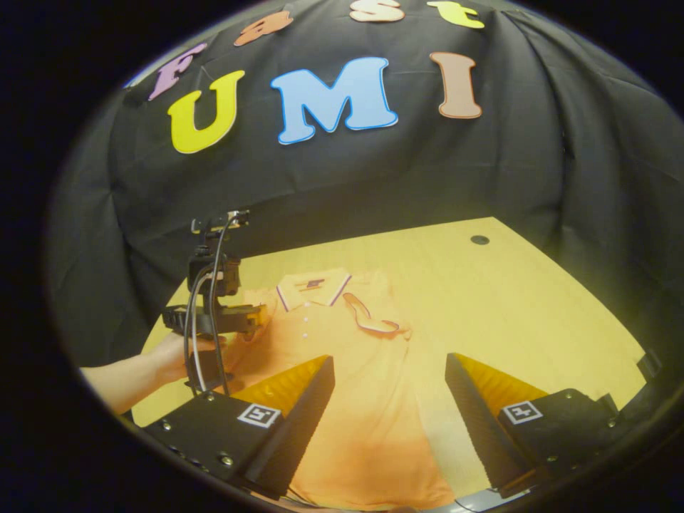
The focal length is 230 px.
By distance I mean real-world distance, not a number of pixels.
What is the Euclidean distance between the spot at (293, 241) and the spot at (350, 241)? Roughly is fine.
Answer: 198 millimetres
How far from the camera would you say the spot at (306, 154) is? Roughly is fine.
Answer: 603 millimetres
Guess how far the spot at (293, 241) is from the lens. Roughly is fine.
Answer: 744 millimetres
